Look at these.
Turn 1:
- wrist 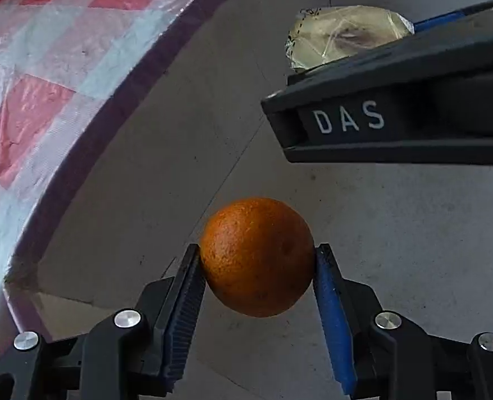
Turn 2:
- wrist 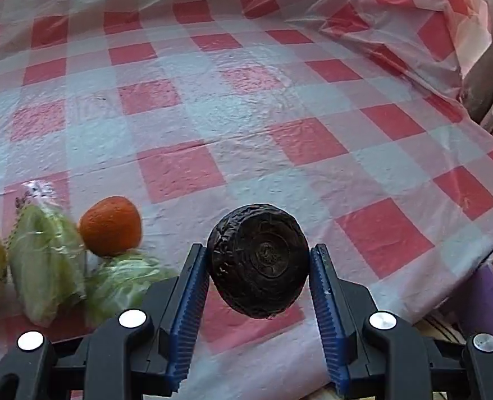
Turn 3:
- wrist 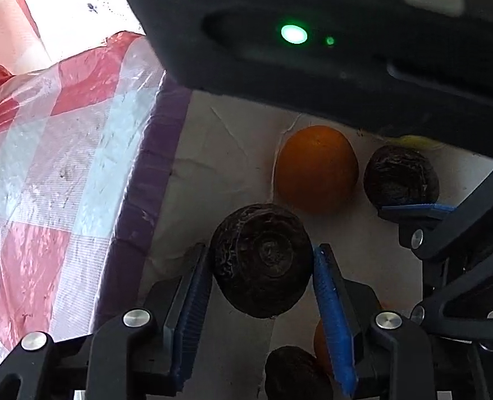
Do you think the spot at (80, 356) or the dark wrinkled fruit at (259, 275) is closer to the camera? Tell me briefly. It's the spot at (80, 356).
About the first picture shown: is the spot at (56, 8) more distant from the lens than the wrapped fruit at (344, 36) yes
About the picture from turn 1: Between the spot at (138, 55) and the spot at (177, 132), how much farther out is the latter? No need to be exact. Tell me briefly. Just about 30 millimeters.
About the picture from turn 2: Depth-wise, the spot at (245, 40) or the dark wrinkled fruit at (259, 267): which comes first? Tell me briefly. The dark wrinkled fruit at (259, 267) is in front.
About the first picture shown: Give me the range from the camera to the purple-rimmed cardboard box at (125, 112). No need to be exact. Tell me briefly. About 133 millimeters from the camera.
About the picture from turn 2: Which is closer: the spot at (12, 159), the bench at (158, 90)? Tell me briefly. That would be the spot at (12, 159).
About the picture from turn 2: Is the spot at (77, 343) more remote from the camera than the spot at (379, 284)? no
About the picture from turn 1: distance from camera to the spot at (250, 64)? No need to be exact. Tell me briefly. It's about 203 millimeters away.
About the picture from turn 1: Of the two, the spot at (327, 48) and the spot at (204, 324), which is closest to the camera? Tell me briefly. Going with the spot at (327, 48).
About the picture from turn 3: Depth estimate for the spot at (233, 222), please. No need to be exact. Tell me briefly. Close to 120 millimeters.
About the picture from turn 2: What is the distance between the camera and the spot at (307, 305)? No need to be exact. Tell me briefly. 191 millimeters.
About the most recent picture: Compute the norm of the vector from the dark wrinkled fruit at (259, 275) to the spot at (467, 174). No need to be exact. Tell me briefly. It comes to 128 millimeters.
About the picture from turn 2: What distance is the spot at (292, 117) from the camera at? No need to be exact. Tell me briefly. It's 314 millimeters away.
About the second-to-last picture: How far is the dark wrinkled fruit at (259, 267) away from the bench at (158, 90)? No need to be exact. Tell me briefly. ~266 millimeters
